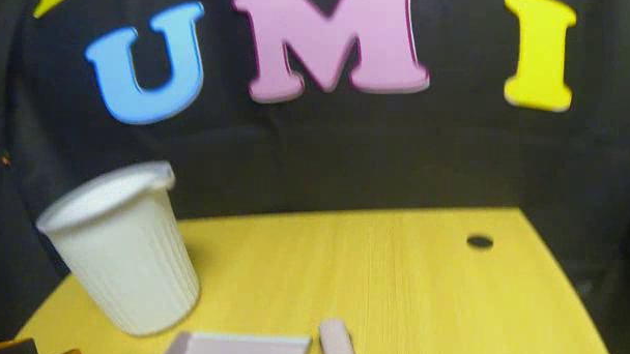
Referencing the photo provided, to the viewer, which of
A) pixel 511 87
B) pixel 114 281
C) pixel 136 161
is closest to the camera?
pixel 114 281

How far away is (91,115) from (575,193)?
908 mm

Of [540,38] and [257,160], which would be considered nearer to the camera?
[540,38]

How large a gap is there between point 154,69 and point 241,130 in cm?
20.0

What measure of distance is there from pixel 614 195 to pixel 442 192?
0.355 m

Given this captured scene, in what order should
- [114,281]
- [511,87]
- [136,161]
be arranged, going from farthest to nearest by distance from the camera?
[136,161] > [511,87] > [114,281]

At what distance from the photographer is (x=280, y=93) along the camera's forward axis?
48.4cm

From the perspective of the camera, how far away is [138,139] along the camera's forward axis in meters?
0.560

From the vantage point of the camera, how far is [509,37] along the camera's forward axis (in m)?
0.374

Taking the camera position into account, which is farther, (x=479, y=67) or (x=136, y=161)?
(x=136, y=161)

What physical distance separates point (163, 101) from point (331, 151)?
0.302m

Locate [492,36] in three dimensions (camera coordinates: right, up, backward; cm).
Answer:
(23.0, 24.0, -37.7)

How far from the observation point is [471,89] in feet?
1.394

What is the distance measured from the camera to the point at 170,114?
53.0cm

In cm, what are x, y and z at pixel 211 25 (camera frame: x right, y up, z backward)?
(-15.2, 26.8, -43.5)

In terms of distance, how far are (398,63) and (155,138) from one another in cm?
42.1

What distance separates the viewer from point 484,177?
49.0 centimetres

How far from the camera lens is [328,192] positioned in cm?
56.1

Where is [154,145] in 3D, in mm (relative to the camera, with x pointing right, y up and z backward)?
(-290, 81, -561)

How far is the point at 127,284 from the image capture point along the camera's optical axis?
30.7 centimetres

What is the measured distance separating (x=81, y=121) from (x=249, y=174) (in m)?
0.392

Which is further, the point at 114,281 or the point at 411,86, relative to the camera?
the point at 411,86

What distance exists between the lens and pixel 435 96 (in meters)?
0.443
